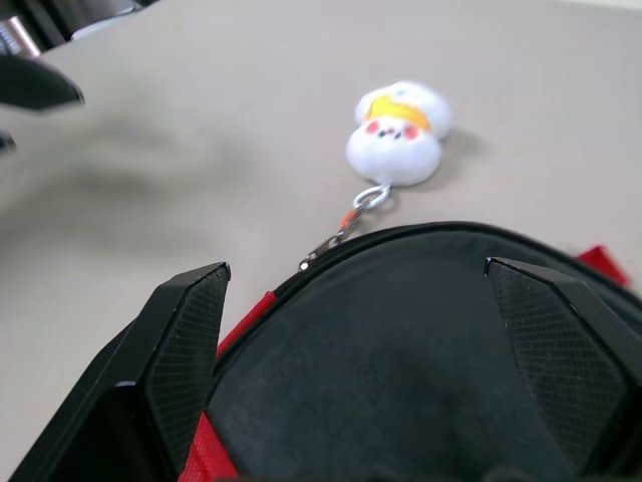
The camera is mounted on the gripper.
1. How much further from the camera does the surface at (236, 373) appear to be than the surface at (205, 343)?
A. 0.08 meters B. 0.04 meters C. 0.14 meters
A
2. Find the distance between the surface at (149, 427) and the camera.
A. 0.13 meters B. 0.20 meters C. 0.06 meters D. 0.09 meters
C
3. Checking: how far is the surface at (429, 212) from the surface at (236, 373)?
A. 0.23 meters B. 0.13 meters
B
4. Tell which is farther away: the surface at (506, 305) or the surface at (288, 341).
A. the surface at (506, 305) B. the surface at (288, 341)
B
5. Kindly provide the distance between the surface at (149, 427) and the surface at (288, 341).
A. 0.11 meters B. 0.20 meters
A
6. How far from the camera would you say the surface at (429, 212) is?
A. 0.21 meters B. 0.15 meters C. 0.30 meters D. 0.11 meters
A
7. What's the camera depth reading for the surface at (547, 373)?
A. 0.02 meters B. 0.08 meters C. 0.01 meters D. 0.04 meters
B
